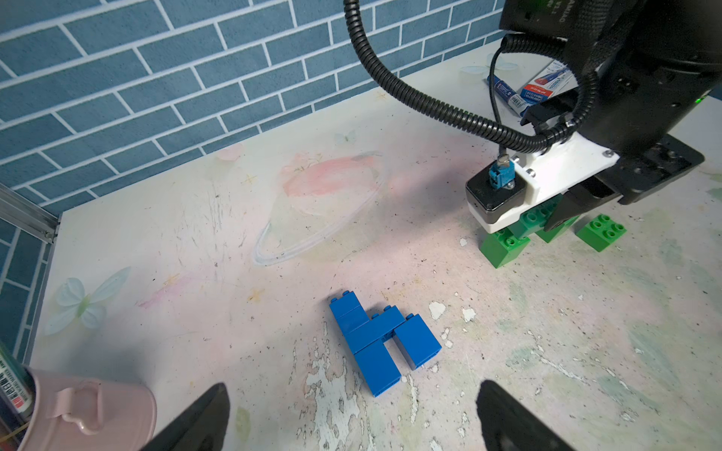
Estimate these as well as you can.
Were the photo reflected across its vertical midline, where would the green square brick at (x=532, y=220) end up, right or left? left
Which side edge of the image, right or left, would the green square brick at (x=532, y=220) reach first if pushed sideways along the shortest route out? right
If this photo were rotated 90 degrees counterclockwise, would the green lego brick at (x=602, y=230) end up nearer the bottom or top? top
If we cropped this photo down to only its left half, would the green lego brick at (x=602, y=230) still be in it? no
